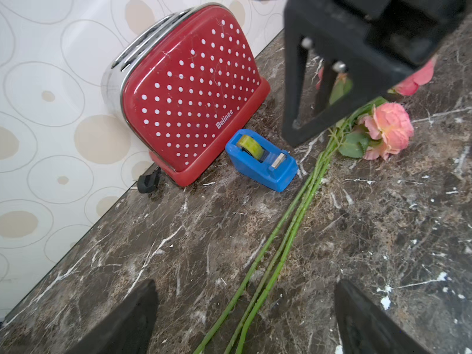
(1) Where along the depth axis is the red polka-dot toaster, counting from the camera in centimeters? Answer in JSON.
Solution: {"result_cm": 30.4}
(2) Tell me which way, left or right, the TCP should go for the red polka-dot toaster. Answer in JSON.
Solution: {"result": "left"}
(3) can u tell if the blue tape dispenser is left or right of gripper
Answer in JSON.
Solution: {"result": "right"}
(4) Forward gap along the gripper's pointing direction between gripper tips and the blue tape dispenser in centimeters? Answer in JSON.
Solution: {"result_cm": 22.1}
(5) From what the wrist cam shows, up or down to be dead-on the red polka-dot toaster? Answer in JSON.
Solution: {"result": "up"}
